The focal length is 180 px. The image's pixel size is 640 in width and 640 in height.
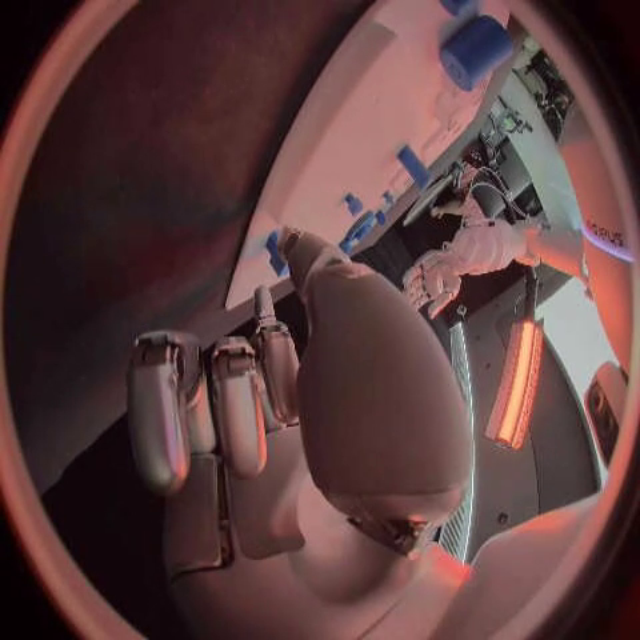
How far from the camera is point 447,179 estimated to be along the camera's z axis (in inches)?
41.79

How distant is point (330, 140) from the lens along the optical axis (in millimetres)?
74

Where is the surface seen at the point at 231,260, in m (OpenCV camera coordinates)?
(-0.066, -0.038, 0.130)

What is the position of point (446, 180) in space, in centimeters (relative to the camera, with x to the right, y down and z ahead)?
(107.4, -91.6, 107.5)

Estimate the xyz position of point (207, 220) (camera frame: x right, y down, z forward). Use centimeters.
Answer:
(-5.9, -4.4, 8.3)

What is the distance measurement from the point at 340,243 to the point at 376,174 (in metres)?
0.161

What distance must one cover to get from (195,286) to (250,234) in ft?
0.168

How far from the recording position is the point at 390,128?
93 millimetres

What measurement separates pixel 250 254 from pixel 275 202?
4.9 centimetres

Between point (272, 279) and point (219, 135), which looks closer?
point (219, 135)

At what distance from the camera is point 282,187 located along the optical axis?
91 millimetres

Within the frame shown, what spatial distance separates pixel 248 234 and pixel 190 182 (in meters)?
0.059

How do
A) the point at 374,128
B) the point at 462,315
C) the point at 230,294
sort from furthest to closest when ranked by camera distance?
the point at 462,315 > the point at 230,294 > the point at 374,128

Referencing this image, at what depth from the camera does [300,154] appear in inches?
3.06

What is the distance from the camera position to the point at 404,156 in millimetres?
130

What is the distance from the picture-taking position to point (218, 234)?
0.098 m

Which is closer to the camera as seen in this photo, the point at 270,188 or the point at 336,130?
the point at 336,130

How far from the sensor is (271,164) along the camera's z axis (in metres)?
0.086

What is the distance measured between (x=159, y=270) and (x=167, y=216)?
0.030 meters

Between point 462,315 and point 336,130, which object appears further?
point 462,315

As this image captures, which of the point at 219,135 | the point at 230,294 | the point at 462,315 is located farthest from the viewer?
the point at 462,315

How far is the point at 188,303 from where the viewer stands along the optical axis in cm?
12.3
